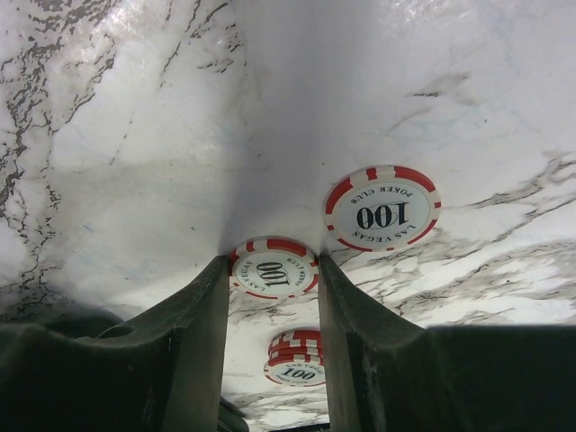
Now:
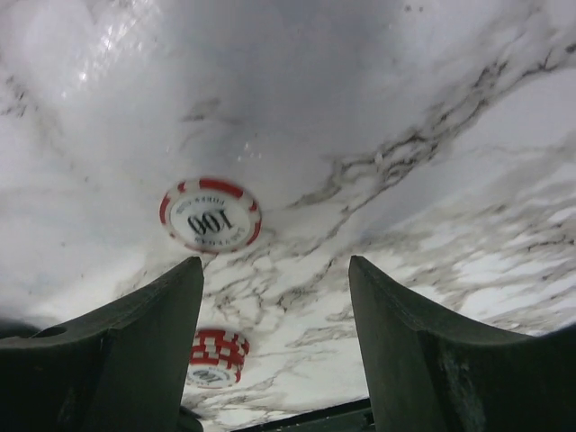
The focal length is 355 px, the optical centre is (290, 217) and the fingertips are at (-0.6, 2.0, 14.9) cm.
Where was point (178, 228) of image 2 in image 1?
[342, 219]
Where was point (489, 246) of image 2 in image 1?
out of view
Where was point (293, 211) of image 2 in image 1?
[474, 211]
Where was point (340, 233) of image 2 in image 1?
[510, 237]
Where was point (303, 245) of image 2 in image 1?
[463, 247]
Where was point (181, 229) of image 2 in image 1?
[345, 220]
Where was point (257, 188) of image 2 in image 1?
[451, 182]
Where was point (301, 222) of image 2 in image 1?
[476, 223]
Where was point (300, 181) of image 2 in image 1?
[501, 178]
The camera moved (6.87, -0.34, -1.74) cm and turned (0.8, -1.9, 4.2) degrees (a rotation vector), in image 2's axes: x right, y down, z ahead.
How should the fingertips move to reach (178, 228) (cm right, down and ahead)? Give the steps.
Match in image 1: (342, 219)
Lens distortion: small
Without the rotation = (342, 219) rotated by (-0.8, 1.9, -4.2) degrees = (354, 220)
Shift in x = 354 - 178 = 176 px
Pixels from centre = 354 - 290 = 64 px
Depth = (focal length × move right - pixels from centre × move ahead) / shift = (355 × 6.87 - 64 × (-1.74)) / 176 = (2438.85 - (-111.36)) / 176 = 2550.21 / 176 = 14.5 cm
Right of the camera = (x - centre x) × depth / focal length = (178 - 290) × 14.5 / 355 = -4.6 cm
Down from the camera = (y - centre y) × depth / focal length = (228 - 217) × 14.5 / 355 = 0.4 cm
Offset = (right, down, depth) - fingertips = (-4.6, 0.4, 14.5) - (-0.6, 2.0, 14.9) = (-4.0, -1.6, -0.4) cm
Between the fingers? maybe
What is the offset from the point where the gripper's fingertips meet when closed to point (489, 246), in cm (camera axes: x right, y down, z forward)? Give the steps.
Match in image 1: out of view, so can't triangulate
Depth by eye ≈ 15.4 cm
Right of the camera = (x - centre x) × depth / focal length = (489 - 290) × 15.4 / 355 = 8.6 cm
Down from the camera = (y - centre y) × depth / focal length = (246 - 217) × 15.4 / 355 = 1.3 cm
Offset = (right, down, depth) - fingertips = (8.6, 1.3, 15.4) - (-0.6, 2.0, 14.9) = (9.2, -0.7, 0.5) cm
Between the fingers? no
